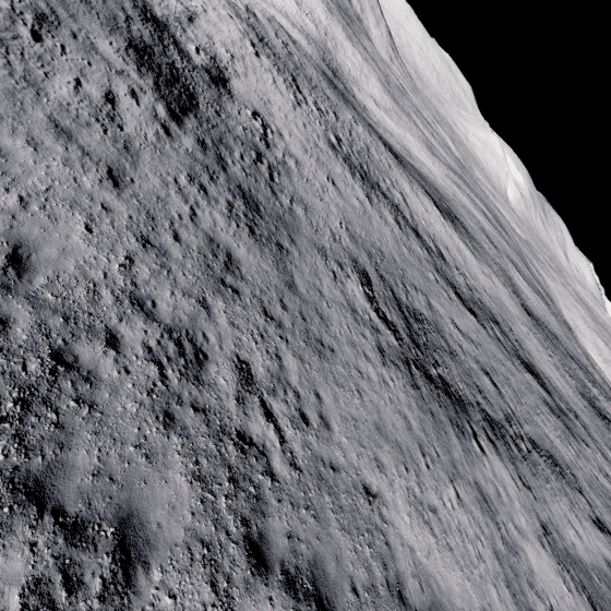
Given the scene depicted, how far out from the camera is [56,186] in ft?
27.8

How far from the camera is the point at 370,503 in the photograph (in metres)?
9.70

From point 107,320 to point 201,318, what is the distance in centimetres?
235

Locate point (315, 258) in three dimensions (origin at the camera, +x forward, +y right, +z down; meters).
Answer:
(15.76, 0.47, -2.18)

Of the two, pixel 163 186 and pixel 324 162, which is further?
pixel 324 162

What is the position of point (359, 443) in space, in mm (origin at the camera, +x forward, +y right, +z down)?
(10691, 1622, 4119)

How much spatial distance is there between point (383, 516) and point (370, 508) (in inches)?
20.1

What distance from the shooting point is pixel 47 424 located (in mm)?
5810

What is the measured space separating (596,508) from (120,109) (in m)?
31.2

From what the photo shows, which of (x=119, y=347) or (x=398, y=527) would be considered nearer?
(x=119, y=347)

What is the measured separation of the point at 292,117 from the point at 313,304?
1674cm

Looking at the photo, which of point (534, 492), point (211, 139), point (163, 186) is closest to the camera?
point (163, 186)

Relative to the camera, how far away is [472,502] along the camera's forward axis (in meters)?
12.9

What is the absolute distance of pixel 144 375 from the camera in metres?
7.44

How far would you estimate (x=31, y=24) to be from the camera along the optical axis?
35.4ft

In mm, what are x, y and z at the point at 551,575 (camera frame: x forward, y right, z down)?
(13675, 9242, 10107)

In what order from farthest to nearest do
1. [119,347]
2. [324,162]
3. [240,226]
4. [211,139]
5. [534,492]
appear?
[324,162] → [534,492] → [211,139] → [240,226] → [119,347]

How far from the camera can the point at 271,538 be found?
7.31m

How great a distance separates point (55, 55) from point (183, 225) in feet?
23.0

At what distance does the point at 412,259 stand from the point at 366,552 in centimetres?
2063

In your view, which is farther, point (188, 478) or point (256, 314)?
point (256, 314)

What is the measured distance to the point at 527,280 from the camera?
7109 centimetres

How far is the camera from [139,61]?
14.0 m
